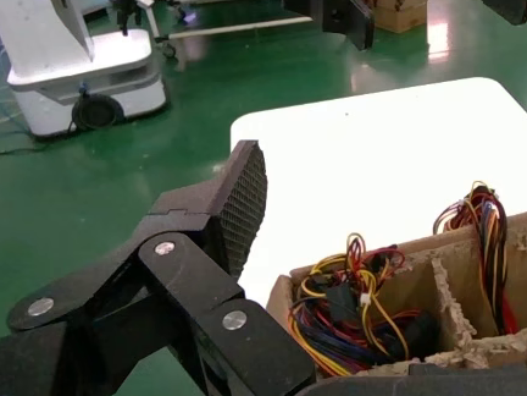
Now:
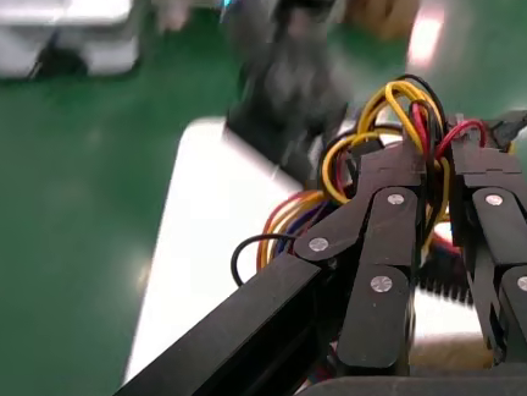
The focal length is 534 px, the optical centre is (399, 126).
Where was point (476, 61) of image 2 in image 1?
[495, 37]
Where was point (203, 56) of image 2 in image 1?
[227, 85]
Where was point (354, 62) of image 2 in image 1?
[375, 62]
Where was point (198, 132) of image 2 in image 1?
[248, 125]
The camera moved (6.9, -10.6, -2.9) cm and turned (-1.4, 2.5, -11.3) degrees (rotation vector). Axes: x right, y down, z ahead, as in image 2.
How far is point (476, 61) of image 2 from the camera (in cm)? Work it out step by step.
Same point in image 1: (495, 37)
Lens distortion: small
Corrected for the turn = (495, 37) rotated by (1.4, -2.5, 11.3) degrees = (488, 43)
Shift in y = 43 − 61 = -18 px
Pixels from centre = 43 − 126 = -83 px
Depth = (focal length × move down − pixels from centre × move ahead) / shift = (534 × (-10.6) − (-83) × (-2.9)) / (-18) = (-5660.4 − 240.7) / (-18) = -5901.1 / (-18) = 327.8 cm
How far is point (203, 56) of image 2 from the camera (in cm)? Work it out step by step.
Same point in image 1: (227, 85)
Lens distortion: small
Corrected for the turn = (227, 85) rotated by (1.4, -2.5, 11.3) degrees = (213, 35)
Shift in y = 35 − 56 = -21 px
Pixels from centre = 35 − 126 = -91 px
Depth = (focal length × move down − pixels from centre × move ahead) / shift = (534 × (-10.6) − (-91) × (-2.9)) / (-21) = (-5660.4 − 263.9) / (-21) = -5924.3 / (-21) = 282.1 cm
